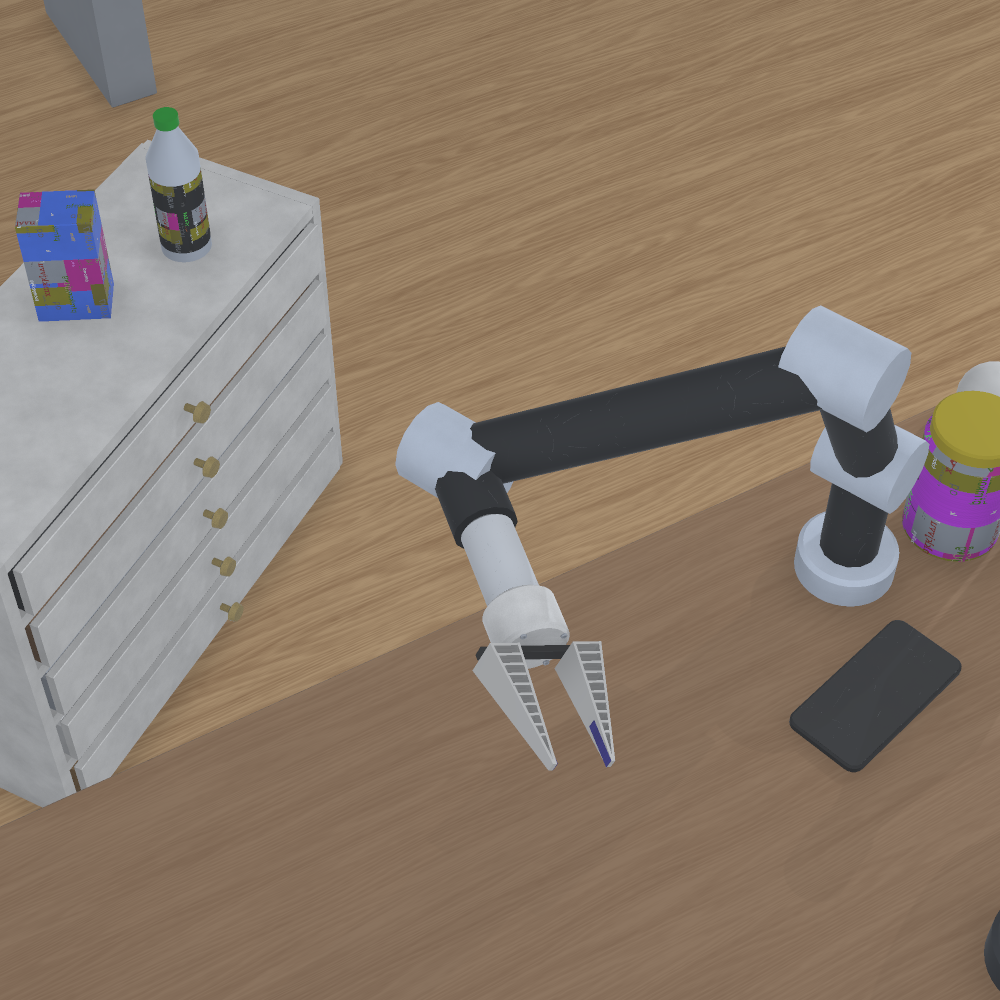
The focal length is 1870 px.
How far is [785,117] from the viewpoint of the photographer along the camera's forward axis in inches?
133.29

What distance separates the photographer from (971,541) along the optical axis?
5.308 ft

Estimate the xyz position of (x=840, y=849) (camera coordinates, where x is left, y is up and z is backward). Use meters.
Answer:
(-0.266, -0.273, -1.458)

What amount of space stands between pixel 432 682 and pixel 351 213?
1782 millimetres

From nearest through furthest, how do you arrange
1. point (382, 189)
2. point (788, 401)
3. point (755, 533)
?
1. point (788, 401)
2. point (755, 533)
3. point (382, 189)

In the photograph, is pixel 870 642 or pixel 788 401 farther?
pixel 870 642

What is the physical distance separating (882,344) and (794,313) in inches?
69.28

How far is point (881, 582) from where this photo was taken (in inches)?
62.79

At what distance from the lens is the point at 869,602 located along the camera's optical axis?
1610 millimetres

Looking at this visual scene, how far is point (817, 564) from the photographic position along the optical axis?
62.94 inches

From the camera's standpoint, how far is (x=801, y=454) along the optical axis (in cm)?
285.1

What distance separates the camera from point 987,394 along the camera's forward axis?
5.206 feet

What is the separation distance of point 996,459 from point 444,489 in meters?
0.469

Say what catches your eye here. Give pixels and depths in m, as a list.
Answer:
- phone (875, 695): 1.543 m

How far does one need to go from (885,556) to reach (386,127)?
1.972m

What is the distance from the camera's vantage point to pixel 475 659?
1.575 m

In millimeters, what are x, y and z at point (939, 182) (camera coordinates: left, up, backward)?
(-770, 556, -3269)

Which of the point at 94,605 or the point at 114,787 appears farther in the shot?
the point at 94,605
